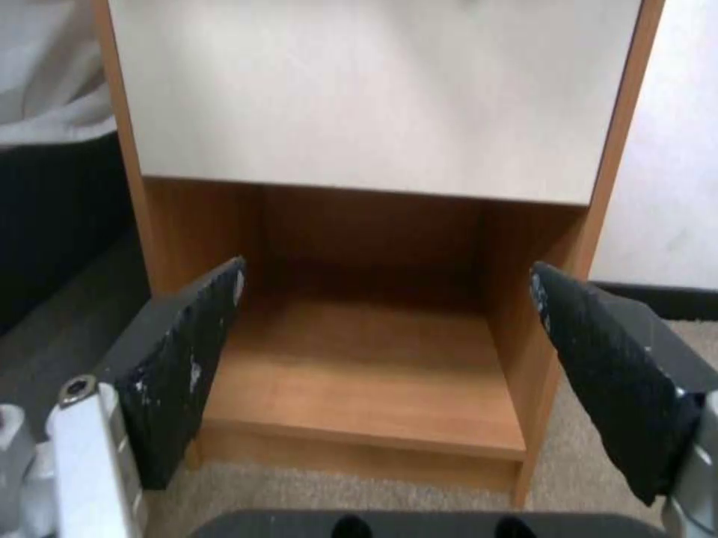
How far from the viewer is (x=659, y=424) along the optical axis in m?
0.074

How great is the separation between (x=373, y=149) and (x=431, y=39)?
2.69 inches

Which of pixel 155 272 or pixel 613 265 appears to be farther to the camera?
pixel 613 265

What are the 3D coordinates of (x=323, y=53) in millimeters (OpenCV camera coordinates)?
(-25, -112, 254)

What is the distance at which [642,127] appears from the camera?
550mm

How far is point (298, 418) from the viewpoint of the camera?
0.433 metres

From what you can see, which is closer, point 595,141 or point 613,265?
point 595,141

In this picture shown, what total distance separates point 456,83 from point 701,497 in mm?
225

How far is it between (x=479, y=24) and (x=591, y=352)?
201 millimetres

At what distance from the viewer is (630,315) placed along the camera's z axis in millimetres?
87

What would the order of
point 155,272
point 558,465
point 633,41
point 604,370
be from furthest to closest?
point 558,465 → point 155,272 → point 633,41 → point 604,370

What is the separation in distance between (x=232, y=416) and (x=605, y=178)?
41.3 cm

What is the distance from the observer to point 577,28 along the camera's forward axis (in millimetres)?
235

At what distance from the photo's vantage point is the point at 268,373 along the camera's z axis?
48.2 centimetres

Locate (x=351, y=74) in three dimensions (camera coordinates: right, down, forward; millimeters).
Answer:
(-6, -103, 257)

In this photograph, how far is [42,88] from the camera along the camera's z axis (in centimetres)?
26.8

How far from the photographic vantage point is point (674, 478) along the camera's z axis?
0.074 m

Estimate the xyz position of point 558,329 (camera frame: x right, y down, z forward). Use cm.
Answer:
(5.7, 1.3, 10.4)

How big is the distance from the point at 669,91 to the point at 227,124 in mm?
617

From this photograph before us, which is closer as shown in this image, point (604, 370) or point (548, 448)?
point (604, 370)

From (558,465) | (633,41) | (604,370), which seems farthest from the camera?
(558,465)

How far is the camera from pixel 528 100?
254 millimetres

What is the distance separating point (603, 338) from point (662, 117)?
629 millimetres
